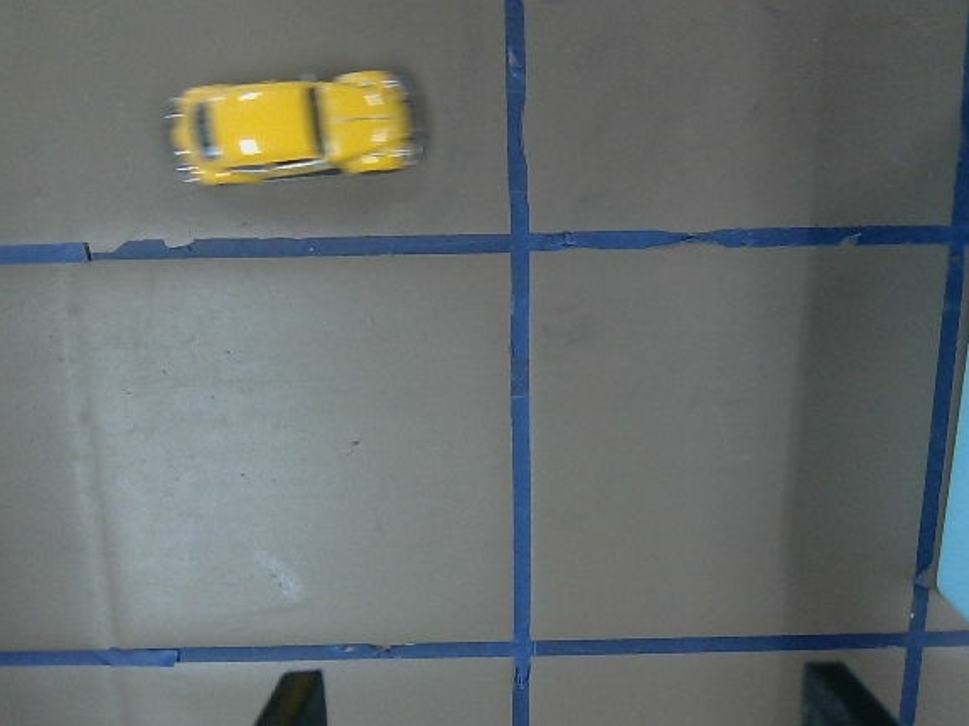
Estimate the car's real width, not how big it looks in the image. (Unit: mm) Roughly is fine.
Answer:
45 mm.
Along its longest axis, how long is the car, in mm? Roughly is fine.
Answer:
127 mm.
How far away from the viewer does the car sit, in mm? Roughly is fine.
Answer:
389 mm.
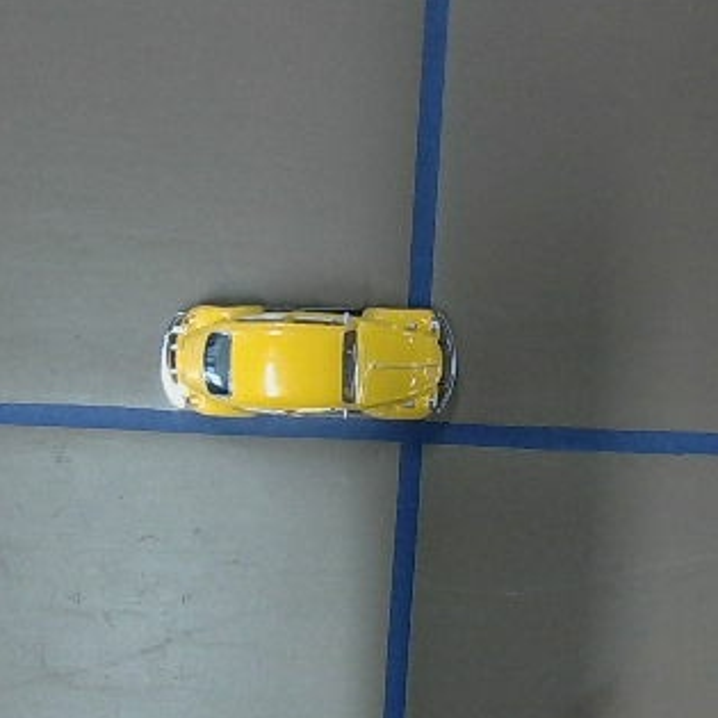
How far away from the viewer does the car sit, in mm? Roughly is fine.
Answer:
433 mm.
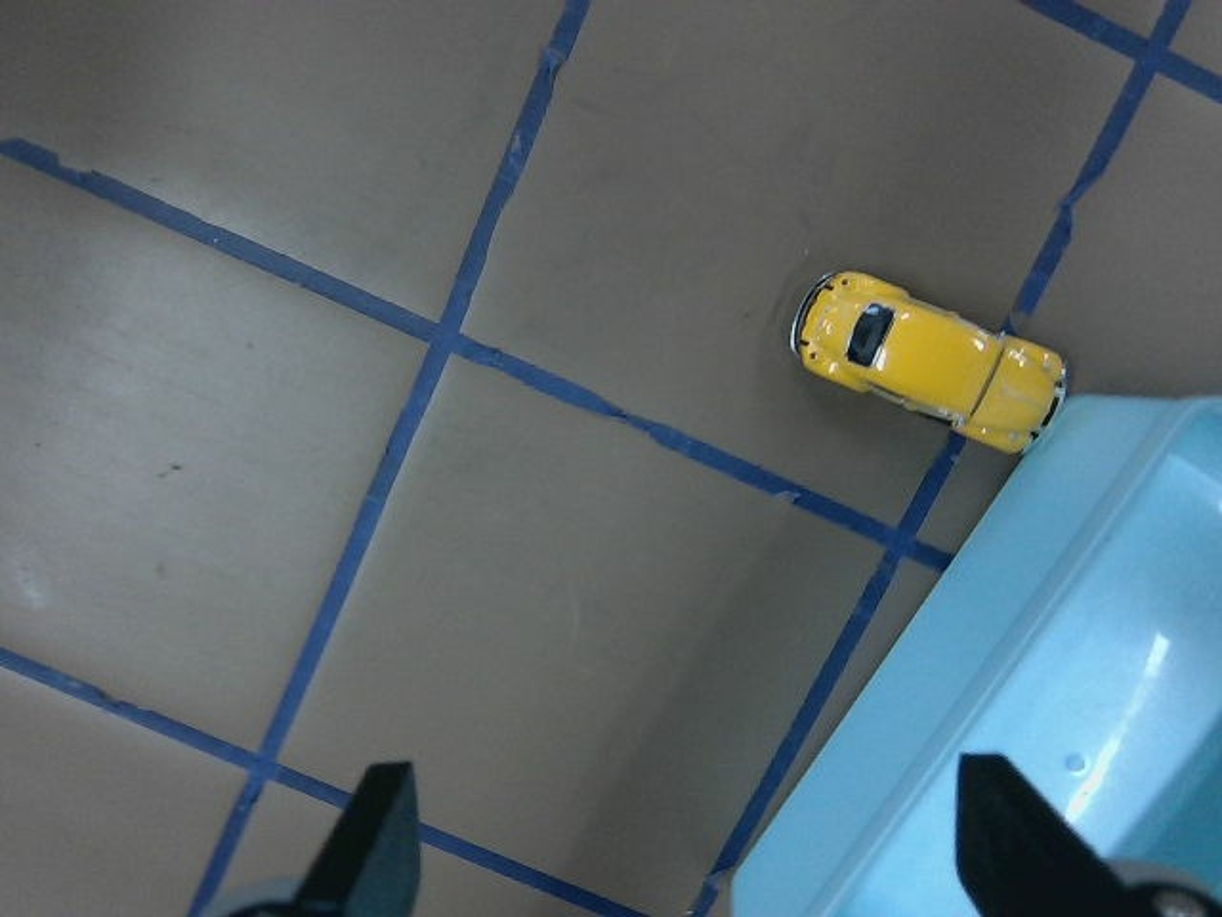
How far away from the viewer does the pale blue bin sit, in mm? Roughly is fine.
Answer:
431 mm.
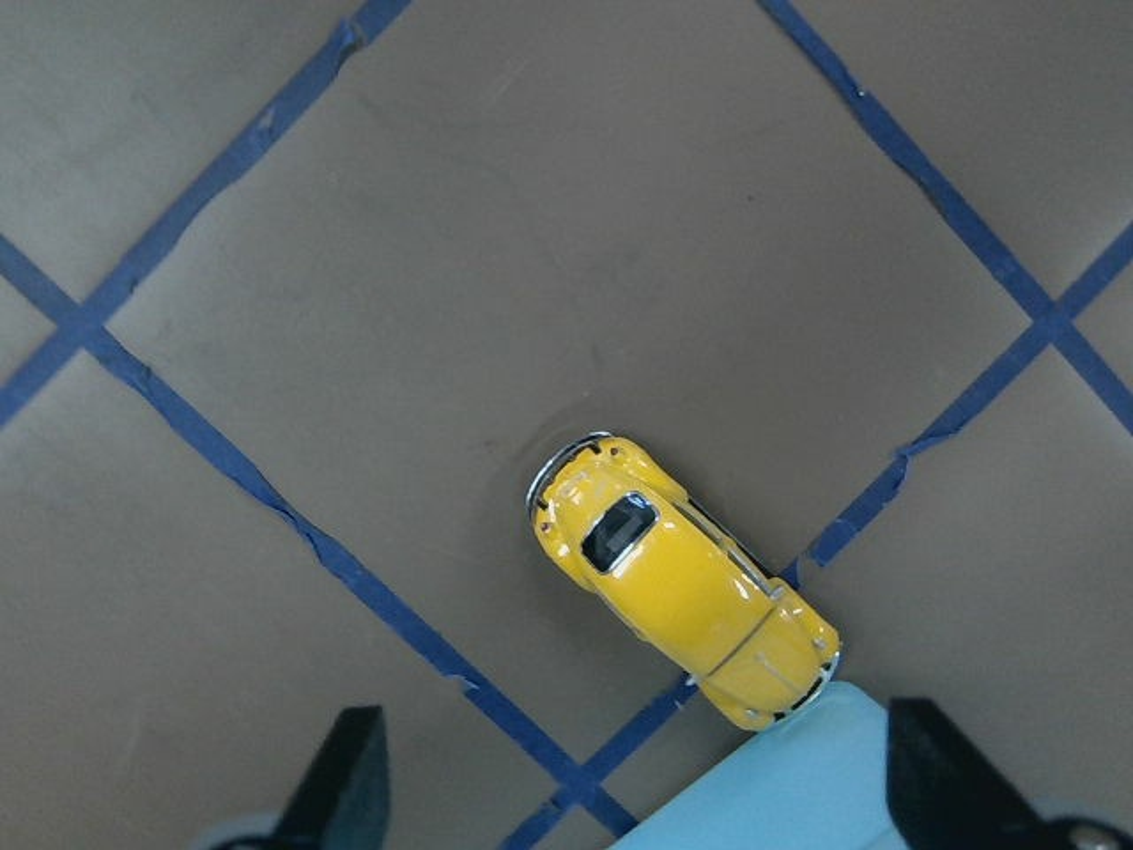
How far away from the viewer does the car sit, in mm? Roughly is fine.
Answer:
258 mm.
